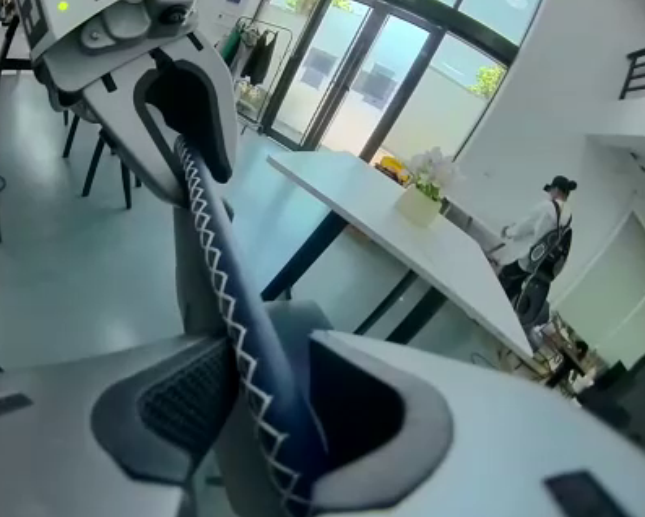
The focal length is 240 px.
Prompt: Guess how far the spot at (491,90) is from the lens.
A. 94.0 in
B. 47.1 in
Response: A

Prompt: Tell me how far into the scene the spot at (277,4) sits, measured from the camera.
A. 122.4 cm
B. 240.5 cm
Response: B

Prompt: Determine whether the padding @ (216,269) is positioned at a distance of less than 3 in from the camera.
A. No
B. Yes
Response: A

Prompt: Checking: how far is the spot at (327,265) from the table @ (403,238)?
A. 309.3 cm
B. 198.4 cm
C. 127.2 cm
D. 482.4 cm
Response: C

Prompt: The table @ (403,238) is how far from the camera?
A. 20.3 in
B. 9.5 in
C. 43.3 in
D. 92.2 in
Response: A

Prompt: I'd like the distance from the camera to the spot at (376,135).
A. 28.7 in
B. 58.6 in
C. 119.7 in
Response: C

